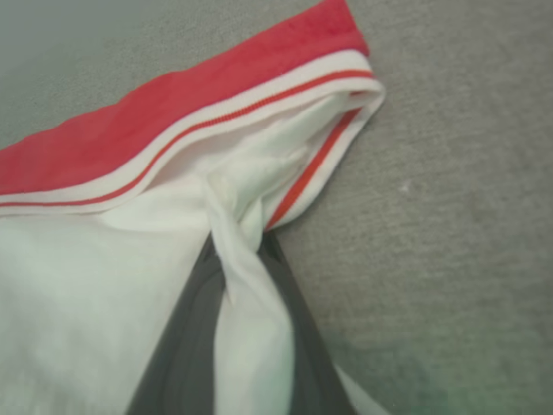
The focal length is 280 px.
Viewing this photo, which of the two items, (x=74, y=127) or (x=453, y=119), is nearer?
(x=453, y=119)

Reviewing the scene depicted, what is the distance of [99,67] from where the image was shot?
0.172 m

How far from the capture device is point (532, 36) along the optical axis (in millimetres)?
98

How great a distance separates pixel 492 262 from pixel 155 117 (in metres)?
0.123

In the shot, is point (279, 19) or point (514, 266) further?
point (279, 19)

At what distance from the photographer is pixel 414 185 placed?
0.083 m

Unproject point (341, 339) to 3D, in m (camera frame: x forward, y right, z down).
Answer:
(0.071, 0.016, 0.032)

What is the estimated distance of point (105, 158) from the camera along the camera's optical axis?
11.6 cm

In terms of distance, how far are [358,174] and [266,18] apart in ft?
0.352

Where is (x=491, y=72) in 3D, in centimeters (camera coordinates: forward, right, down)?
(9.4, 6.8, -4.3)

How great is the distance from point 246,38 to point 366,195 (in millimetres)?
105

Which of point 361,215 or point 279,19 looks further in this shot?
point 279,19

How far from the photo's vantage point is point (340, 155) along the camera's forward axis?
0.091 meters

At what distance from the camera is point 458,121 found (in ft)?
0.292

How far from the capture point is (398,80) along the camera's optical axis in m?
0.101

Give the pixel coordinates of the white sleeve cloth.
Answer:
[49, 271]

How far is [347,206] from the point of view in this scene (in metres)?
0.084

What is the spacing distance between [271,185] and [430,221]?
0.143ft
